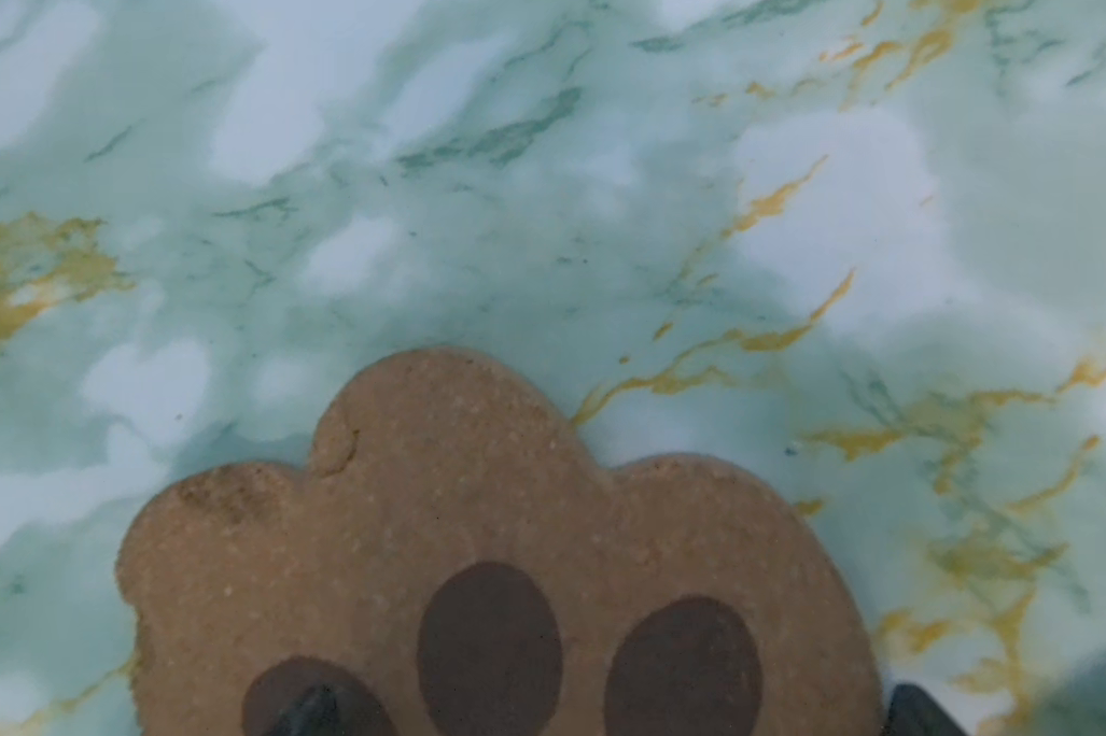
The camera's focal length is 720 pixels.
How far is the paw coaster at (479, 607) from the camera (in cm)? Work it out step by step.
True span ≈ 10.3 cm
Opposite edges: (134, 675), (876, 675)
Span in pixels = 876 - 134 = 742 px
Distance from the camera = focal length * true span / span in pixels = 720 * 10.3 / 742 = 10.0 cm
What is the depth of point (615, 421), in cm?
10.3
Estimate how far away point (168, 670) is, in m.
0.103
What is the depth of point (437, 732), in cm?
9.8
